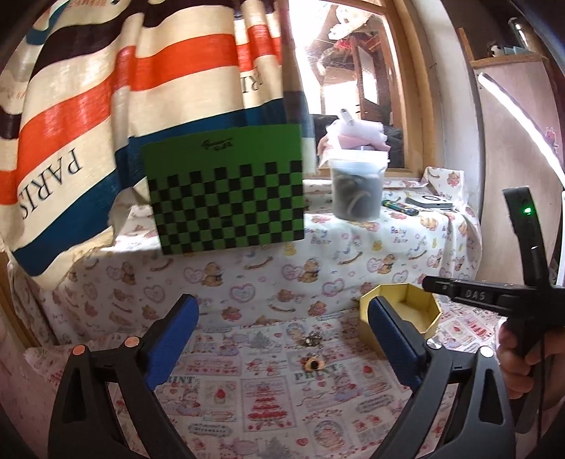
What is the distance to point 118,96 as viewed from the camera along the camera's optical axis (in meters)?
0.162

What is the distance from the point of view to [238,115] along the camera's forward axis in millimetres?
301

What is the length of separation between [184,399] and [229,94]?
16.53 inches

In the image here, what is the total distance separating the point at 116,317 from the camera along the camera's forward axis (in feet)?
0.889

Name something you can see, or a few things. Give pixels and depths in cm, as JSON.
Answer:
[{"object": "loose jewelry", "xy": [311, 356], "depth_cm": 24.7}, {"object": "desk", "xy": [230, 399], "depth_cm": 18.6}]

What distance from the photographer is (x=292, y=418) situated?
0.165 m

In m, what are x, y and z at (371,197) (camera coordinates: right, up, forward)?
(0.132, 0.056, 0.294)

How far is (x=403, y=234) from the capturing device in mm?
295

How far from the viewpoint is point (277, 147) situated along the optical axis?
210 millimetres

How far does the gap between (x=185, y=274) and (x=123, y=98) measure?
0.800 ft

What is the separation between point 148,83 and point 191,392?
43.5 cm

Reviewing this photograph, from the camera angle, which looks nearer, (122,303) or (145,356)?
(145,356)

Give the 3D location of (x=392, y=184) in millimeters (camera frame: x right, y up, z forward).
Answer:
(228, 104, 395)

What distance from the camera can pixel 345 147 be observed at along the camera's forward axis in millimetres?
438

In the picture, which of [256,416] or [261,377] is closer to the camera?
[256,416]

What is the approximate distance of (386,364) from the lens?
0.702ft

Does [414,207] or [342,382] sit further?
[414,207]

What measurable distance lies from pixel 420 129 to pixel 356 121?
170 mm
